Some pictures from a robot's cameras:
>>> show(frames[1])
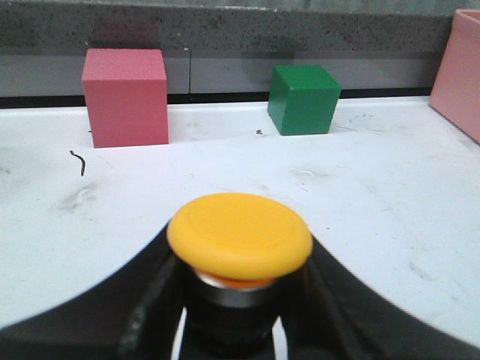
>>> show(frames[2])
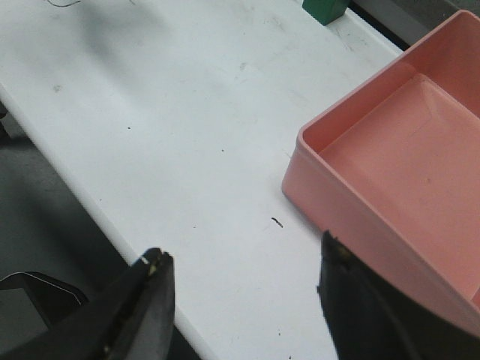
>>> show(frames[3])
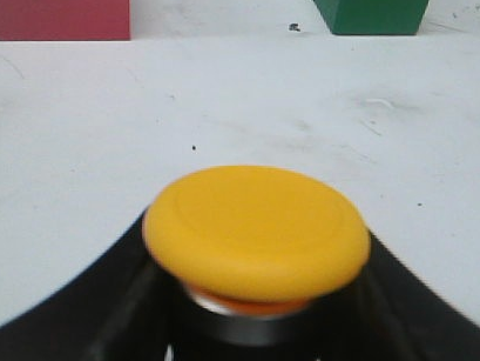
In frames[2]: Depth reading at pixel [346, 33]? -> Somewhere near 548 millimetres.
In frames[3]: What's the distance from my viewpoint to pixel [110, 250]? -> Depth: 100 millimetres.
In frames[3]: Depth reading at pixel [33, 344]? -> 71 millimetres, roughly.
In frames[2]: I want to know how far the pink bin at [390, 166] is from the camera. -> That's 442 millimetres.
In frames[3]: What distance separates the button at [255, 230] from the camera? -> Depth: 99 millimetres.
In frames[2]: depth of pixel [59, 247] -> The camera is 1039 millimetres from pixel [59, 247].
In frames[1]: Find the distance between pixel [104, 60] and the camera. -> The camera is 291 millimetres from pixel [104, 60].
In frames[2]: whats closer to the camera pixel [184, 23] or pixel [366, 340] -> I'd say pixel [366, 340].
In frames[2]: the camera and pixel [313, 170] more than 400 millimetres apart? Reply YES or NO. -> NO.
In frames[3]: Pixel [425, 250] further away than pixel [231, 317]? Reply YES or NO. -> YES.
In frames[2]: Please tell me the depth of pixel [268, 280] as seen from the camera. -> That's 358 millimetres.
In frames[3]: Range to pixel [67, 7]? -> Depth: 247 millimetres.
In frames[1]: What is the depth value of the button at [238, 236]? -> About 97 millimetres from the camera.
